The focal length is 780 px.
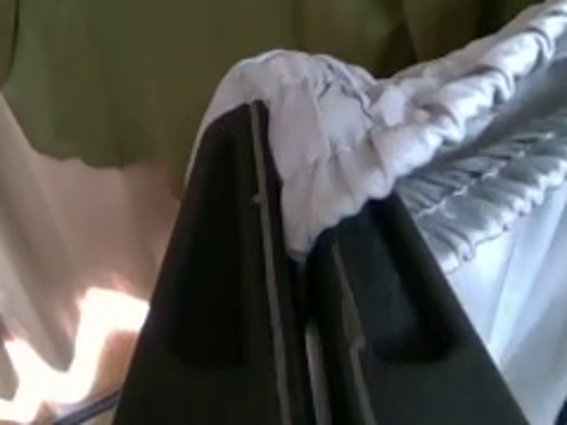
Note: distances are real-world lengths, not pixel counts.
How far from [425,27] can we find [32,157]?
523 millimetres

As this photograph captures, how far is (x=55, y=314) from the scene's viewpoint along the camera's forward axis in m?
1.014

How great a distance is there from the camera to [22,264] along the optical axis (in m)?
0.910

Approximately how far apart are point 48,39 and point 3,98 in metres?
0.123

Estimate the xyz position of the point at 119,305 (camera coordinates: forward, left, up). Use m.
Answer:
(1.110, 0.241, -0.132)

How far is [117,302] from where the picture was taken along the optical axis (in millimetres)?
1108

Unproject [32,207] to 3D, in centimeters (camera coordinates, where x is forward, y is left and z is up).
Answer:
(89.7, 30.2, 0.7)

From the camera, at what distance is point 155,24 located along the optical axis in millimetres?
612

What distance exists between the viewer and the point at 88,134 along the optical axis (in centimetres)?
78.0

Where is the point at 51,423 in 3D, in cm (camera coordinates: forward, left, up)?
(104.3, 32.0, -28.6)

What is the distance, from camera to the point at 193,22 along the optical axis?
0.587 metres

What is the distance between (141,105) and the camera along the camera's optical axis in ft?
2.353

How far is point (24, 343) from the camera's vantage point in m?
1.022

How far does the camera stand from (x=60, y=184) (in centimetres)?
89.9
